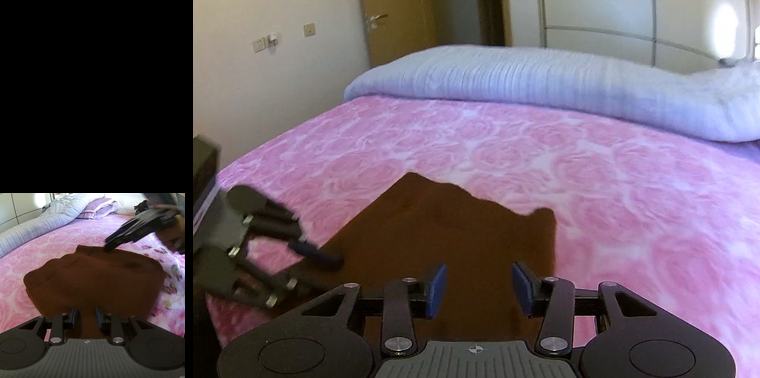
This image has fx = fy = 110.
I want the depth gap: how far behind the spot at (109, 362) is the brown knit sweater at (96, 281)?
about 5.8 inches
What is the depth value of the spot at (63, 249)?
about 16.2 inches
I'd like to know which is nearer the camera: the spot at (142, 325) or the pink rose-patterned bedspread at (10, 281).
the spot at (142, 325)
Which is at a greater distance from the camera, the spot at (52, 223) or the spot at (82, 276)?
the spot at (52, 223)
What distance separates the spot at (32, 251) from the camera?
about 17.5 inches
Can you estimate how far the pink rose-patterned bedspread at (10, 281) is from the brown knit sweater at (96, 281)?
about 11.8 inches
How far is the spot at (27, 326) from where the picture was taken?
about 2.9 inches
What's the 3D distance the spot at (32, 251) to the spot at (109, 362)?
about 21.4 inches
